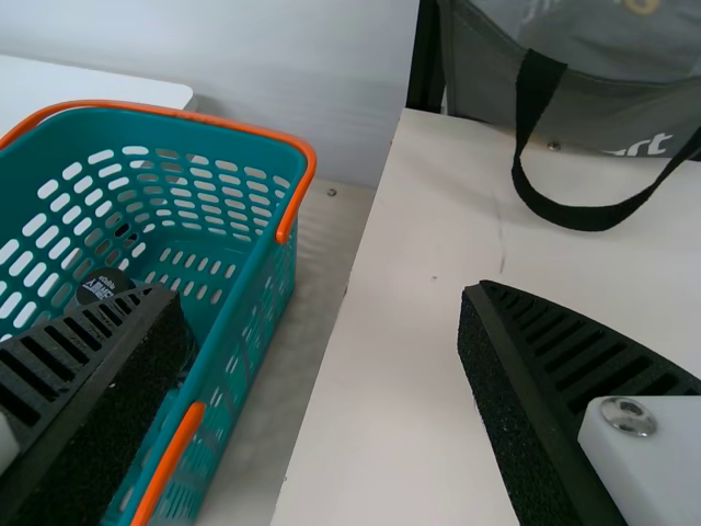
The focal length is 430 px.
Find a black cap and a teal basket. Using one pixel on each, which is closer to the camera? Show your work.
Black cap: at (104, 285), depth ≈ 32.7 cm
Teal basket: at (164, 123), depth ≈ 42.4 cm
Compare the depths: 32.7 < 42.4
Answer: black cap
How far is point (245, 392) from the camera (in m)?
0.426
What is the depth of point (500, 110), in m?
0.441
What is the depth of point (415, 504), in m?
0.272
